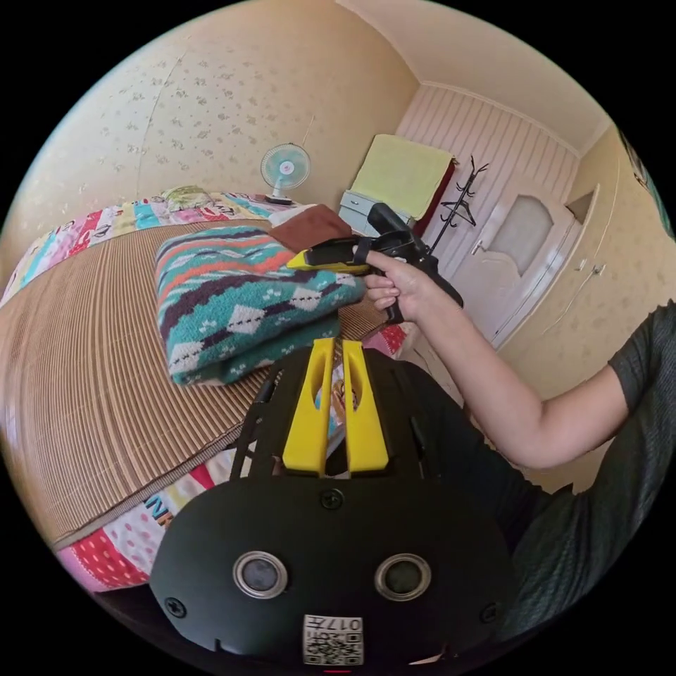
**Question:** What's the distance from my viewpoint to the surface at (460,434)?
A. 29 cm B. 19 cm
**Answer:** A

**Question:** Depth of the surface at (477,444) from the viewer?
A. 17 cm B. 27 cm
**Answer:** B

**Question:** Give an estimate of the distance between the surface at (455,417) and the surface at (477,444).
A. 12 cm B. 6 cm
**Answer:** B

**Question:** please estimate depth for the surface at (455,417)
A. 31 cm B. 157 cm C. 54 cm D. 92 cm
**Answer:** A

